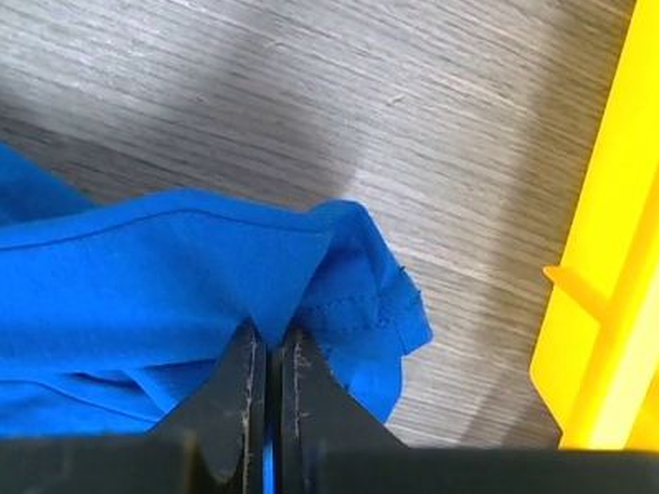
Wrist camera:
Tell me the distance between the camera and pixel (615, 199).
[a] 33.5 centimetres [b] 18.8 centimetres
b

Where along the depth axis is pixel (616, 385), counting from the camera?
[a] 36.2 centimetres [b] 16.8 centimetres
b

Along the viewing direction, how far away is pixel (238, 451)?
[a] 25.4 centimetres [b] 13.9 centimetres [c] 7.6 centimetres
c

Can you tell me which is farther away, pixel (27, 460) or pixel (103, 12)?
[a] pixel (103, 12) [b] pixel (27, 460)
a

Give me the depth of pixel (415, 37).
[a] 38.4 centimetres [b] 18.9 centimetres
b

Checking: how far is pixel (4, 35) from my camera right now?
[a] 8.9 centimetres [b] 63.0 centimetres [c] 32.9 centimetres [d] 17.1 centimetres
d

